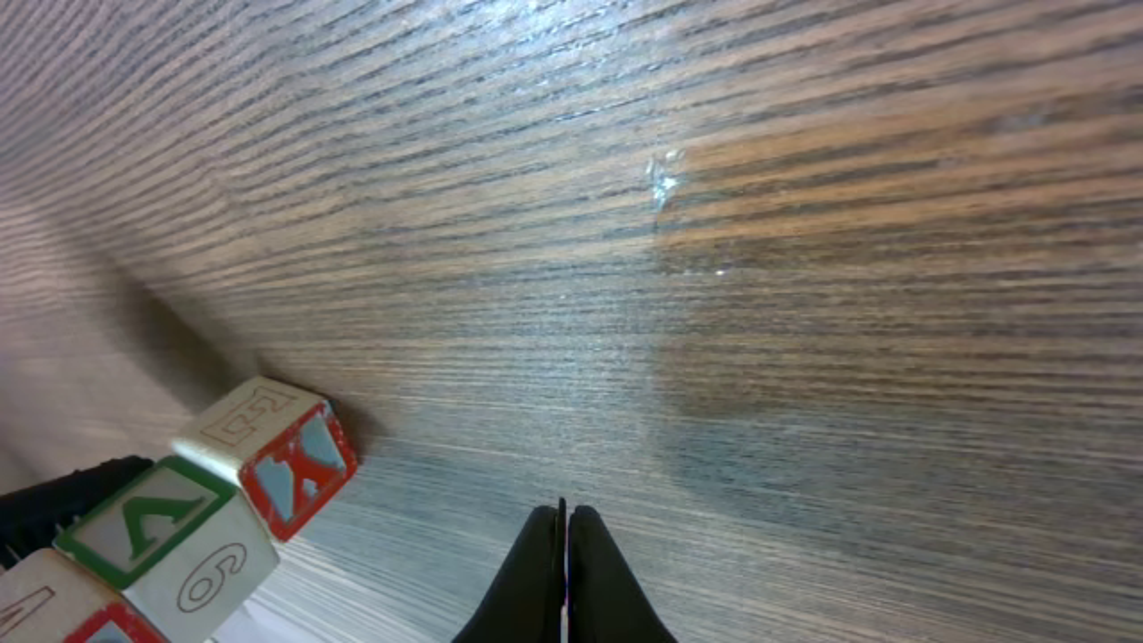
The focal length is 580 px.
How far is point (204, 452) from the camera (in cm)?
14.5
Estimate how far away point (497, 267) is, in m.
0.10
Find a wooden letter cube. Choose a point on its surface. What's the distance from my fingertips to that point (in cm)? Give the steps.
Where the fingertips would meet: pixel (564, 532), depth ≈ 9.5 cm
Wooden letter cube: pixel (268, 440), depth ≈ 14.6 cm
Forward = object depth - fingertip depth = 14.6 - 9.5 = 5.1 cm
Right of the fingertips ≈ -7.5 cm
Down from the fingertips ≈ -0.4 cm
Total distance = sqrt(forward^2 + right^2 + down^2) = sqrt(5.1^2 + (-7.5)^2 + (-0.4)^2) = 9.1 cm
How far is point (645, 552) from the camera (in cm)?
12.6
